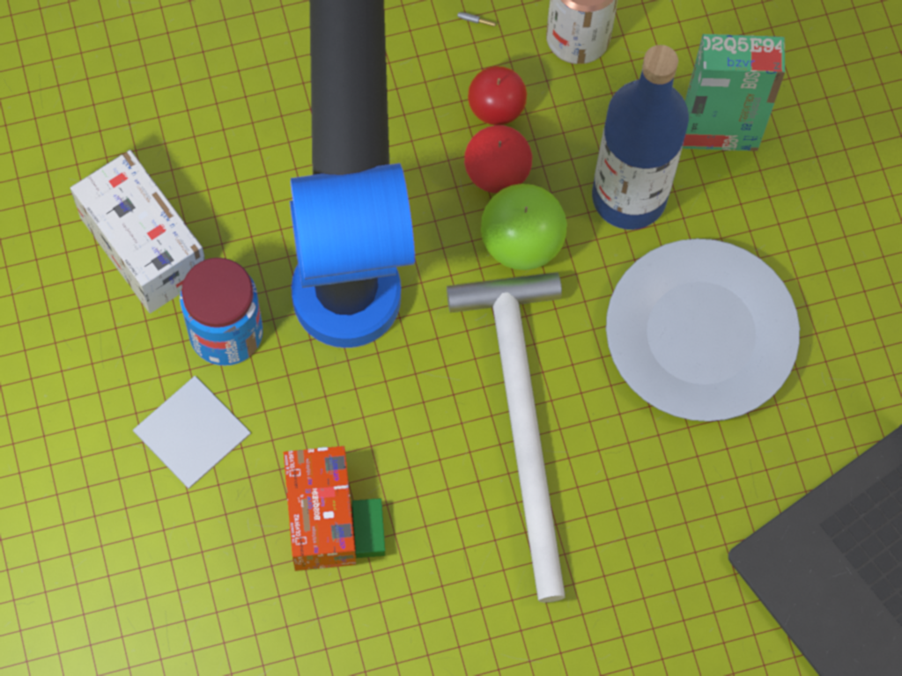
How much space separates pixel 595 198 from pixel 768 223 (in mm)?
176

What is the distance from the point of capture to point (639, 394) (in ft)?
7.347

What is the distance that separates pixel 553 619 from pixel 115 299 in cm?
53.2

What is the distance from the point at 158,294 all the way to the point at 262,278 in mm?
107

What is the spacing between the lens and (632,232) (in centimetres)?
231.3

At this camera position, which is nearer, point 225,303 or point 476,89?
point 225,303

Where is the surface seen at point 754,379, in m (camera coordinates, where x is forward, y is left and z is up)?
(2.252, -0.295, -0.041)

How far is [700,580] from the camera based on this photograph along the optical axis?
219.5 cm

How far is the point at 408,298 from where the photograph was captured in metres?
2.285

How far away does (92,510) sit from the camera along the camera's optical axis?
2206 millimetres

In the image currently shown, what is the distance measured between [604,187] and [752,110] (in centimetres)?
16.2

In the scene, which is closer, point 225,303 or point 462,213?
point 225,303

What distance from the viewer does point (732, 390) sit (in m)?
2.249

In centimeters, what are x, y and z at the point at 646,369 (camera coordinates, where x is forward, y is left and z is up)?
(225.4, -19.1, -3.0)

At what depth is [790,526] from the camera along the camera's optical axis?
2202 millimetres

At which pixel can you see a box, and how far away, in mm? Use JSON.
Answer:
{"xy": [137, 230], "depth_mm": 2221}

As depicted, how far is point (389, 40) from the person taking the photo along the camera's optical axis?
93.68 inches
